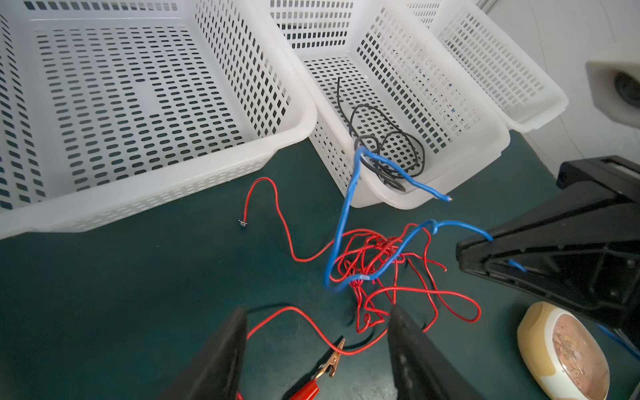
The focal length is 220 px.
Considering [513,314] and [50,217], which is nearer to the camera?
[50,217]

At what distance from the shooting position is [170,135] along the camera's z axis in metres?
0.267

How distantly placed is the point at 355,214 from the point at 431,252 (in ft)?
0.396

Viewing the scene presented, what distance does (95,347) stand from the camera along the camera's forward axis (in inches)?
7.05

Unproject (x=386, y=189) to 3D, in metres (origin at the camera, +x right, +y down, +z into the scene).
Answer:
(0.063, -0.002, 0.200)

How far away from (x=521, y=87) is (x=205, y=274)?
0.668 meters

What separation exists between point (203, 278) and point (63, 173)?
6.49 inches

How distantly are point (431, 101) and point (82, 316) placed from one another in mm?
485

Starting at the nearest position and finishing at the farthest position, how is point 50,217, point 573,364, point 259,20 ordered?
point 50,217
point 259,20
point 573,364

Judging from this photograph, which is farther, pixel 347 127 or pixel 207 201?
pixel 347 127

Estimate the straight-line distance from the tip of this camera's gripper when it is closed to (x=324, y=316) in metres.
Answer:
0.163

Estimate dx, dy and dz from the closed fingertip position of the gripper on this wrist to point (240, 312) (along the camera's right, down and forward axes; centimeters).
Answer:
(-3.0, -0.5, -0.3)

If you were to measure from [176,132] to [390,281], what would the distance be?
314 mm

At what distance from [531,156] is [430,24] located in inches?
14.67

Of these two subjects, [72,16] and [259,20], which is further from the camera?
[72,16]

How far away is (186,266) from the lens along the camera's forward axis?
22.1cm

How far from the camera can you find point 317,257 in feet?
0.866

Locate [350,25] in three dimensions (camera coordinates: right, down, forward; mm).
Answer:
(63, -291, 419)

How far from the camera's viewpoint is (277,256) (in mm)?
251

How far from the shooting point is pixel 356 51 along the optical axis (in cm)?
44.5

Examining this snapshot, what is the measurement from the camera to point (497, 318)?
0.987 feet

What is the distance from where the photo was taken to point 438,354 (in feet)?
0.215

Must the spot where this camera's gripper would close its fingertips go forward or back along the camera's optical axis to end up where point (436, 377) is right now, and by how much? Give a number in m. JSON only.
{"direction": "back", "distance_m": 0.035}

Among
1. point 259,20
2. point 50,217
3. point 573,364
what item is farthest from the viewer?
point 573,364

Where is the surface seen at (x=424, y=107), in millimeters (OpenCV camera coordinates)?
(183, -134, 379)

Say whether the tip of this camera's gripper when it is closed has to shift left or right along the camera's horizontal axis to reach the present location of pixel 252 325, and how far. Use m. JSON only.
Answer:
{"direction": "left", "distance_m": 0.061}

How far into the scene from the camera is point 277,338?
0.219 m
